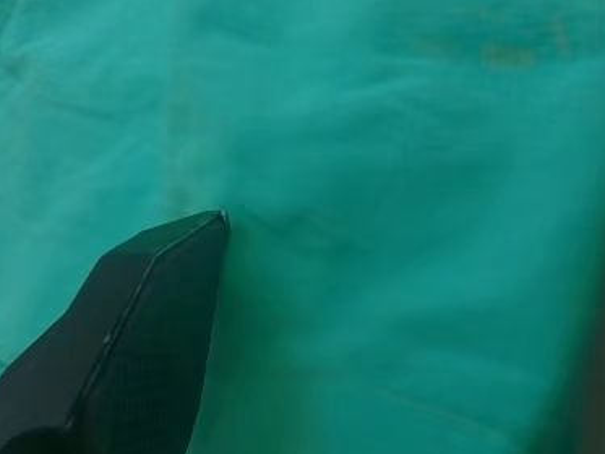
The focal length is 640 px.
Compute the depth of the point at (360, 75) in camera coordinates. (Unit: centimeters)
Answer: 10.3
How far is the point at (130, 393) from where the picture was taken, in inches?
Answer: 2.7
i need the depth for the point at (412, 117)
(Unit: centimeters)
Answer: 9.6
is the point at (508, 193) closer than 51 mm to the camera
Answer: No
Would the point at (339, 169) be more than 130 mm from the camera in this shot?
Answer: No
